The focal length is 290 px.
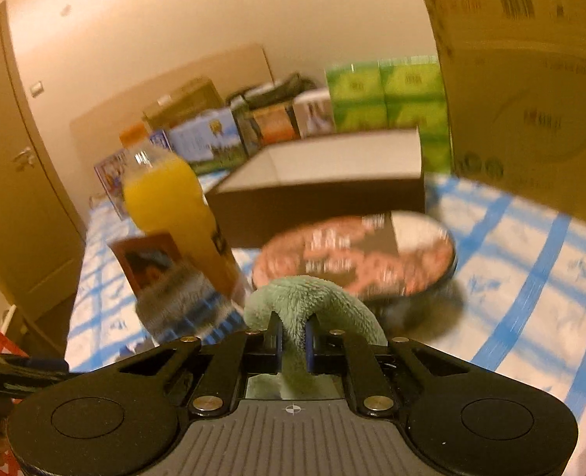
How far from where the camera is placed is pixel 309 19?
1.216 metres

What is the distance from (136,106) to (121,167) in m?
0.857

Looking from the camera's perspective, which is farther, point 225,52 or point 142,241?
point 225,52

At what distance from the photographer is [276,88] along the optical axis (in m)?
1.464

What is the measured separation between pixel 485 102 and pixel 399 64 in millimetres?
190

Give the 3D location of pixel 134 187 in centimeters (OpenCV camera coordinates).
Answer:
(-16.7, -5.5, 27.3)

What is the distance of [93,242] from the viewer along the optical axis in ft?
2.658

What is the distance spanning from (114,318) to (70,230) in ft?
4.923

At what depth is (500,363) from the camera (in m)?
0.211

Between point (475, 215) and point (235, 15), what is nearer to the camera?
point (475, 215)

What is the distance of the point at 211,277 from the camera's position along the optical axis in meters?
0.324

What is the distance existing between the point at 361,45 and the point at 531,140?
3.446 feet

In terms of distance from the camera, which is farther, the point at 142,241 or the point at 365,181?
the point at 365,181

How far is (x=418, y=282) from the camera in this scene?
0.230 meters

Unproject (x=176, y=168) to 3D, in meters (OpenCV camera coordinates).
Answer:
(-0.121, -0.073, 0.280)

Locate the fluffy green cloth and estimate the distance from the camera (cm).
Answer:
(305, 295), 11.5 cm

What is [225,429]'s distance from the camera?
0.154 feet

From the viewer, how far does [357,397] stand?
5.7 centimetres
